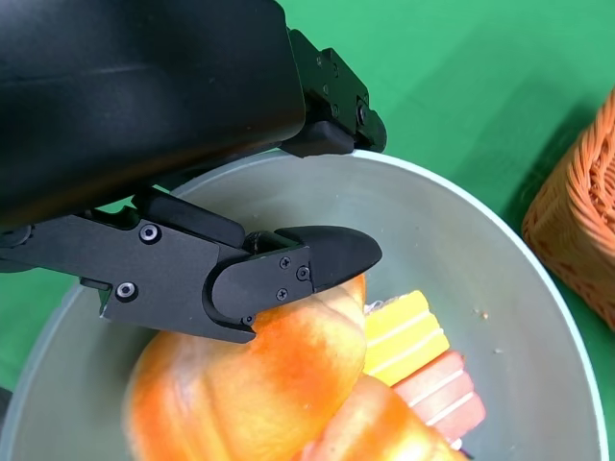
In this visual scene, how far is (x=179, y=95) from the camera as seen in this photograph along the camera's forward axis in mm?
74

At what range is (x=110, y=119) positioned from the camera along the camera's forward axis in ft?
0.21

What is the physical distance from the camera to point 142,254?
0.10 metres

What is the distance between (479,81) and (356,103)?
0.19 metres

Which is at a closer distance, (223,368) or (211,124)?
(211,124)

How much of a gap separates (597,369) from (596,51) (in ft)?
0.89

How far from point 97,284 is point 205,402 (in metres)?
0.07

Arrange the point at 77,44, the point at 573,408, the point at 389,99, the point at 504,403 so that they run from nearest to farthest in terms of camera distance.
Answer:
the point at 77,44
the point at 573,408
the point at 504,403
the point at 389,99

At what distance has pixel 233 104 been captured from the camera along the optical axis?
0.08m

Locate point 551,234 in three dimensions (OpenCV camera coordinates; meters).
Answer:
(0.149, 0.002, 0.234)

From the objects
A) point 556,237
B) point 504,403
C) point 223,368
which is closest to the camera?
point 223,368

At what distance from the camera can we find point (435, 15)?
0.30 m

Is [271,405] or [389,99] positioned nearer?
[271,405]

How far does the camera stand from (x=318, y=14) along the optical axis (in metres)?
0.27

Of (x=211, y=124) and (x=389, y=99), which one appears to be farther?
(x=389, y=99)

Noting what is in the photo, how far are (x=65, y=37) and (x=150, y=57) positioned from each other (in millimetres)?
14

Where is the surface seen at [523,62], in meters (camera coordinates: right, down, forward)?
(0.174, -0.140, 0.308)

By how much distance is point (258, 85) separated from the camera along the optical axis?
89 mm

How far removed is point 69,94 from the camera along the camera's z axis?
62mm

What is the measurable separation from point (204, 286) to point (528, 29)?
1.165 feet

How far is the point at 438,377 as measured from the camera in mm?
198

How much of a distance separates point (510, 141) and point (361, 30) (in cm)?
14.1

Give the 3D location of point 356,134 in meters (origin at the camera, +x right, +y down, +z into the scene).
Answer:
(0.017, -0.040, 0.155)
